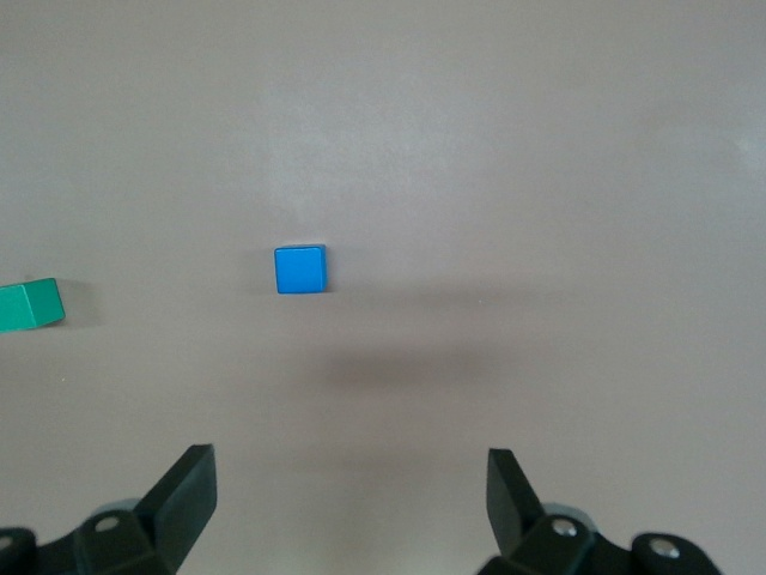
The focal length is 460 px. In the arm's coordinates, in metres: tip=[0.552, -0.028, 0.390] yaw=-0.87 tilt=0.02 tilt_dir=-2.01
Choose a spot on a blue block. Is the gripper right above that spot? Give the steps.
Blue block: at (299, 264)
Going straight down, the gripper lands at: (370, 294)
Error right in the image ~ -0.074 m
Error up in the image ~ 0.041 m
Image right, in the arm's axes = (cos(yaw), sin(yaw)) = (cos(-0.87), sin(-0.87)) = (0.645, -0.764)
Image up, in the arm's axes = (-sin(yaw), cos(yaw)) = (0.764, 0.645)
Move = error right * image right + error up * image up = -0.074 * (0.645, -0.764) + 0.041 * (0.764, 0.645) = (-0.016, 0.083) m
Goal = tip + move = (0.552, -0.028) + (-0.016, 0.083) = (0.536, 0.055) m
Length of the move = sqrt((-0.016)**2 + 0.083**2) = 0.085 m
Lined up (within 0.02 m)? 0.085 >= 0.02, so no
